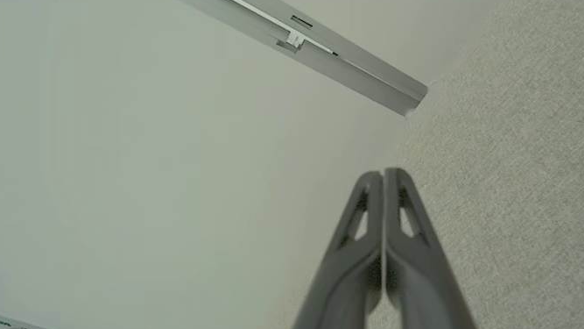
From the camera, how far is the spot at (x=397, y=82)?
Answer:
Around 74 centimetres
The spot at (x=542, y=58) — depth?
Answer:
Around 25 centimetres
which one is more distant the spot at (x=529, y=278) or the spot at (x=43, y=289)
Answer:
The spot at (x=43, y=289)
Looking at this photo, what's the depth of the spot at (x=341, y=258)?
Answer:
Around 8 centimetres
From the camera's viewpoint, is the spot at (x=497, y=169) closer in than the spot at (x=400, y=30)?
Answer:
Yes
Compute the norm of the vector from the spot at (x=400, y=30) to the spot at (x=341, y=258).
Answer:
Around 67 centimetres
